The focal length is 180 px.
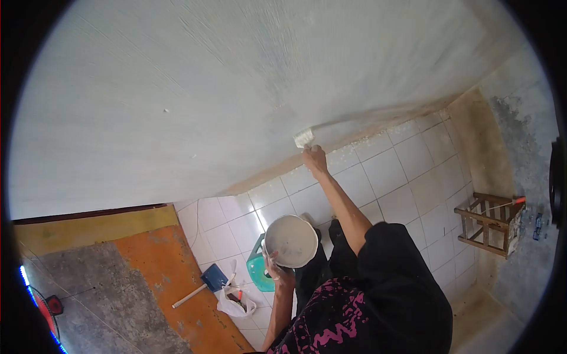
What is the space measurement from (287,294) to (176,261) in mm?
1360

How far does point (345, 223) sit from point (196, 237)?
1489 mm

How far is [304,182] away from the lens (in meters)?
1.311

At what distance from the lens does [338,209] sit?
1.466ft

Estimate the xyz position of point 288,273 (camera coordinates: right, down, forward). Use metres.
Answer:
(0.004, 0.250, 0.455)

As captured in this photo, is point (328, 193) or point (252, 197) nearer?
point (328, 193)

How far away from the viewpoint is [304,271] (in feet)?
2.264

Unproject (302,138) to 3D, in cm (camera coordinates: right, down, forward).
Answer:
(5.2, -14.8, 59.5)

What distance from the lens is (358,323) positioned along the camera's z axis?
195mm

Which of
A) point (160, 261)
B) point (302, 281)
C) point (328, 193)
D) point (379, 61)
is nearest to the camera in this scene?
point (379, 61)

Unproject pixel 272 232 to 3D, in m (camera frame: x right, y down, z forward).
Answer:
(-0.042, 0.145, 0.514)

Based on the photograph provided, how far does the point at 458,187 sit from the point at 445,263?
65.1 cm

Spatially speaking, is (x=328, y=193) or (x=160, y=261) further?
(x=160, y=261)

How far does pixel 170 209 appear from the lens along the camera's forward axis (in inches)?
57.63

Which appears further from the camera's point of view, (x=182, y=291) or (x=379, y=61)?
(x=182, y=291)

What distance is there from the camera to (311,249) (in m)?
0.519

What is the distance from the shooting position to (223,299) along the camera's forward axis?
1238 mm

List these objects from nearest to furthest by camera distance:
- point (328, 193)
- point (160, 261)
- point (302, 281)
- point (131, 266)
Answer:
point (328, 193), point (302, 281), point (131, 266), point (160, 261)

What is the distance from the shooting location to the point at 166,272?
1117 mm

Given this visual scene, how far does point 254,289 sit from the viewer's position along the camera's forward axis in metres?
1.393

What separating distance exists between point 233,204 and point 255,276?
0.669 metres

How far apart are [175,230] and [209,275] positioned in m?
0.539

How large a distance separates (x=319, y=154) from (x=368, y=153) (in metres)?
0.854
